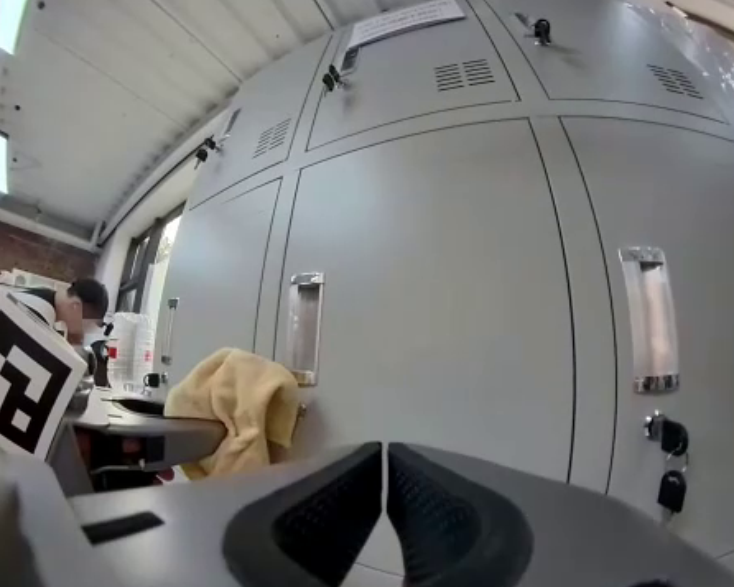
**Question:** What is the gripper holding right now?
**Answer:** The gripper isn't holding anything; its black fingertips are empty.

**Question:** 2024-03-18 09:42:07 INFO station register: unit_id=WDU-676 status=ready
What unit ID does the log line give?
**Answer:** WDU-676

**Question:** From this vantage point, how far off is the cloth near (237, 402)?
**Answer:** 7.1 inches.

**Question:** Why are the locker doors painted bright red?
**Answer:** The locker doors aren't red; they are grey.

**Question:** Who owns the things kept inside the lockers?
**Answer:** Can't tell from the photo.

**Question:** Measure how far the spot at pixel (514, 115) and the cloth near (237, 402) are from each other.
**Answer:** 14.2 inches.

